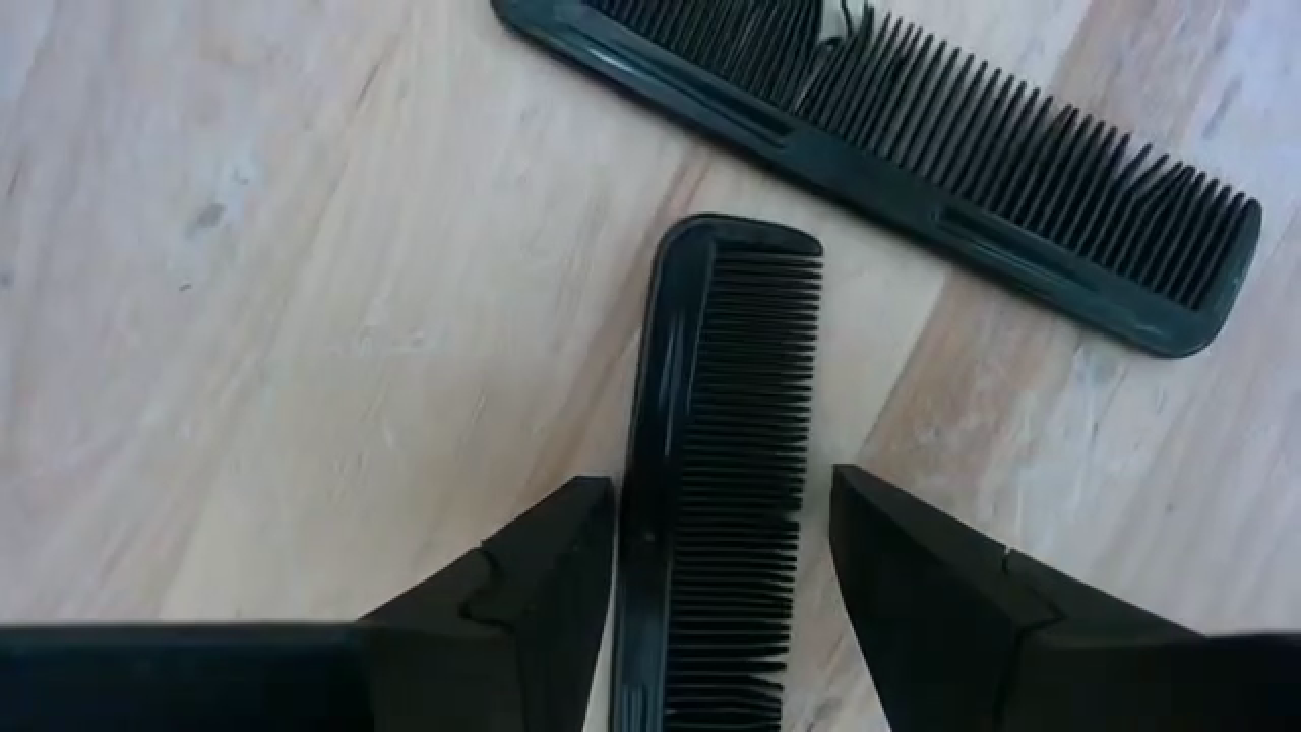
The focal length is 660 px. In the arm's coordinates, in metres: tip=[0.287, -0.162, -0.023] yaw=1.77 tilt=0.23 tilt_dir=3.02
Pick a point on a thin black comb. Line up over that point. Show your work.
Thin black comb: at (728, 336)
Spot straight below the gripper: (716, 487)
Gap right in the picture ≈ -0.001 m
Gap up in the picture ≈ 0.026 m
Picture right, in the arm's axes = (cos(yaw), sin(yaw)) = (cos(1.77), sin(1.77)) = (-0.198, 0.980)
Picture up, in the arm's axes = (-sin(yaw), cos(yaw)) = (-0.980, -0.198)
Move = gap right * picture right + gap up * picture up = -0.001 * (-0.198, 0.980) + 0.026 * (-0.980, -0.198) = (-0.025, -0.006) m
New position = tip + move = (0.287, -0.162) + (-0.025, -0.006) = (0.262, -0.168) m
Distance to move = sqrt((-0.025)^2 + (-0.006)^2) = 0.026 m
Lined up before moving (within 0.02 m)? 0.026 >= 0.02, so no
